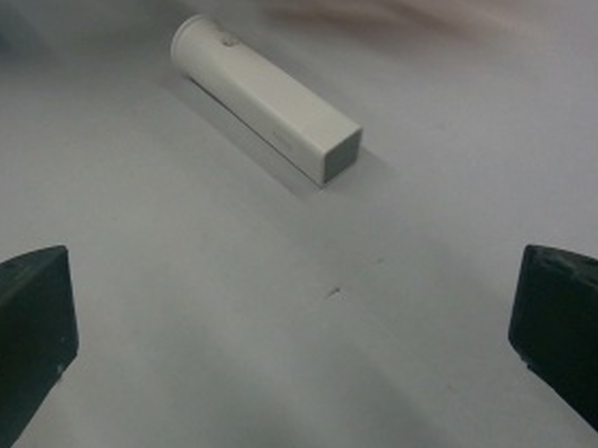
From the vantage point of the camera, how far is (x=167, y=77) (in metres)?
0.209

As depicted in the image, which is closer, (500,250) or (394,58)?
(500,250)

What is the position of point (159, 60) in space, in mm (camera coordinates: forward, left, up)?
(217, 67, 78)

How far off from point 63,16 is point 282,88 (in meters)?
0.157

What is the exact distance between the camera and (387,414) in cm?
12.8

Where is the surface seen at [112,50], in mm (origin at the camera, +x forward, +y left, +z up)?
(224, 93, 87)

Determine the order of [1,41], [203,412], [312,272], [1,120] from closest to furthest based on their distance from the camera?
[203,412] < [312,272] < [1,120] < [1,41]

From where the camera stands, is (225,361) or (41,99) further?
(41,99)

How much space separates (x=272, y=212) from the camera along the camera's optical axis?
166 millimetres

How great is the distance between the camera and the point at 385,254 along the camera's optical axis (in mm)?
155

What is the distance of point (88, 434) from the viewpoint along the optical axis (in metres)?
0.126

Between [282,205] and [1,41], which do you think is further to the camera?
[1,41]

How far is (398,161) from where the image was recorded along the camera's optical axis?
17.7cm

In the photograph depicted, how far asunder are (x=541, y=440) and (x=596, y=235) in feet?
0.227

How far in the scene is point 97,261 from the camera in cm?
15.7

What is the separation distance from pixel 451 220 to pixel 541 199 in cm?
3.2

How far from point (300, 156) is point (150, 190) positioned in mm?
59

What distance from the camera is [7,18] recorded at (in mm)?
245

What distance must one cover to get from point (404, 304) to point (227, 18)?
0.169 m

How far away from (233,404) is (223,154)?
0.095m

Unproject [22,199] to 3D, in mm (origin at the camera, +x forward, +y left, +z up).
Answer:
(174, 110, 10)

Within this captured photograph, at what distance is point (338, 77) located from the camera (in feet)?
0.667

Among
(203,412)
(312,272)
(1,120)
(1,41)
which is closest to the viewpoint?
(203,412)
